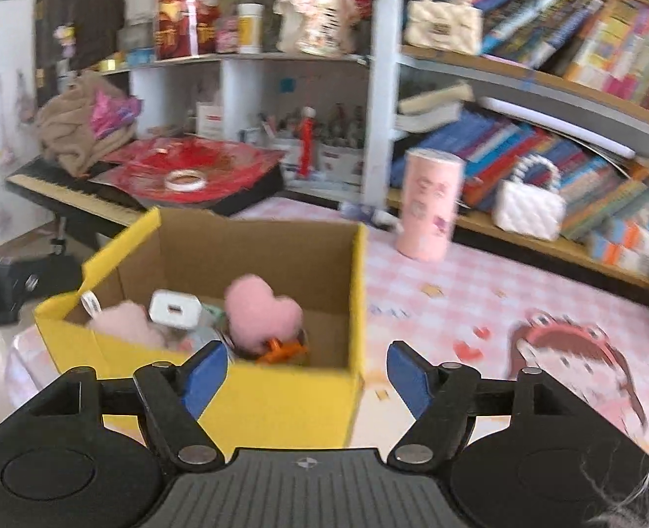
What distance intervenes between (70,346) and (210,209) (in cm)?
41.5

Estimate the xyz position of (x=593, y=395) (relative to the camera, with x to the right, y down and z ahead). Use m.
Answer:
(0.313, 0.151, 0.322)

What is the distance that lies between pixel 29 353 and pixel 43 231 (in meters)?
2.39

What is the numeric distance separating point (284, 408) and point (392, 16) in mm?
607

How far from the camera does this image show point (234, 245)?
398 mm

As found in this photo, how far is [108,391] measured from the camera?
0.252 ft

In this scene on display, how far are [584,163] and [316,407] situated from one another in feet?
2.11

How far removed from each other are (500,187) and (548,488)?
63.9 centimetres

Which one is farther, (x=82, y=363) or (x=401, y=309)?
(x=401, y=309)

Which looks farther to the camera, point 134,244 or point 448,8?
point 448,8

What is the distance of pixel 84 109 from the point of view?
2.919 ft

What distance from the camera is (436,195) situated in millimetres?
512

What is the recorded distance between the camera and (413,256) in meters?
0.57

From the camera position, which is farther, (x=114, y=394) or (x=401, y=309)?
(x=401, y=309)

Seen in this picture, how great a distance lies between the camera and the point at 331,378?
0.20 m

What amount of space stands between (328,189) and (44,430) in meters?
0.79

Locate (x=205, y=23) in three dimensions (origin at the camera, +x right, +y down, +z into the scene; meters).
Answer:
(-0.291, -0.603, 0.745)

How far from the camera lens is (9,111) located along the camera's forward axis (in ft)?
5.00

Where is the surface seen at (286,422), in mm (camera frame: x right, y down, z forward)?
(-23, 102, 221)

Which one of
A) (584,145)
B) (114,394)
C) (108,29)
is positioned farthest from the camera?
(108,29)

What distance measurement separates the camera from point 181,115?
1122 millimetres

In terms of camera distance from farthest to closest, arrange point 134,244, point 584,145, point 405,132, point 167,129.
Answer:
1. point 167,129
2. point 405,132
3. point 584,145
4. point 134,244

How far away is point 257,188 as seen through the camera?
2.358ft
